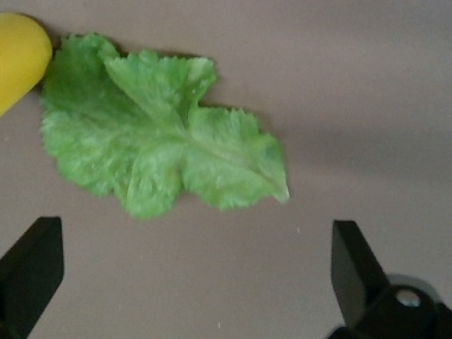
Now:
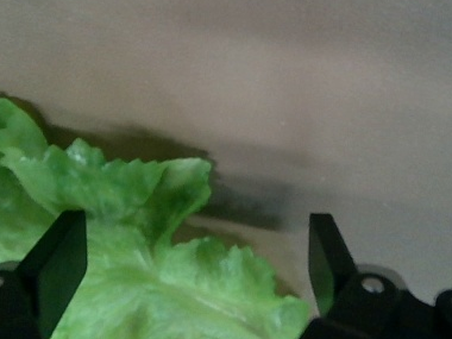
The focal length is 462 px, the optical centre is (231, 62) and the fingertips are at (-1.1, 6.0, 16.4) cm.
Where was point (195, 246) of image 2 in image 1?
[210, 111]
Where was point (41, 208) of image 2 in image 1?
[122, 95]
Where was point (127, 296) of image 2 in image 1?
[174, 148]
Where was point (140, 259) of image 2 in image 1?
[179, 131]
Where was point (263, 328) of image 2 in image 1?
[257, 166]
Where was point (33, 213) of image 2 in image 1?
[116, 101]
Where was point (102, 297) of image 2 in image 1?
[160, 149]
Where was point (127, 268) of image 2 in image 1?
[171, 136]
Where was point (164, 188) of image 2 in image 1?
[189, 80]
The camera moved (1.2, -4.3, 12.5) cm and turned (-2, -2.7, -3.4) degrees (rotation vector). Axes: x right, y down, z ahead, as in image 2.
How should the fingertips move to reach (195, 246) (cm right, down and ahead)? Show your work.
Match in image 1: (210, 111)
Lens distortion: small
Corrected for the turn = (210, 111) rotated by (2, 2.7, 3.4) degrees = (229, 94)
Parallax in y = 94 − 246 = -152 px
Pixels from centre = 94 − 62 = 32 px
Depth = (focal length × move down − pixels from centre × move ahead) / parallax = (462 × (-4.3) − 32 × 12.5) / (-152) = (-1986.6 − 400) / (-152) = -2386.6 / (-152) = 15.7 cm
Right of the camera = (x − centre x) × depth / focal length = (195 − 231) × 15.7 / 462 = -1.2 cm
Down from the camera = (y − centre y) × depth / focal length = (246 − 62) × 15.7 / 462 = 6.3 cm
Offset = (right, down, depth) − fingertips = (-1.2, 6.3, 15.7) − (-1.1, 6.0, 16.4) = (-0.1, 0.3, -0.7) cm
Between the fingers? yes
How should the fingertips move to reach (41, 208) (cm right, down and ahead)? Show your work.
Match in image 1: (122, 95)
Lens distortion: small
Corrected for the turn = (122, 95) rotated by (2, 2.7, 3.4) degrees = (144, 73)
Parallax in y = 73 − 208 = -135 px
Pixels from centre = 73 − 62 = 11 px
Depth = (focal length × move down − pixels from centre × move ahead) / parallax = (462 × (-4.3) − 11 × 12.5) / (-135) = (-1986.6 − 137.5) / (-135) = -2124.1 / (-135) = 15.7 cm
Right of the camera = (x − centre x) × depth / focal length = (41 − 231) × 15.7 / 462 = -6.5 cm
Down from the camera = (y − centre y) × depth / focal length = (208 − 62) × 15.7 / 462 = 5.0 cm
Offset = (right, down, depth) − fingertips = (-6.5, 5.0, 15.7) − (-1.1, 6.0, 16.4) = (-5.4, -1.0, -0.7) cm
Between the fingers? no
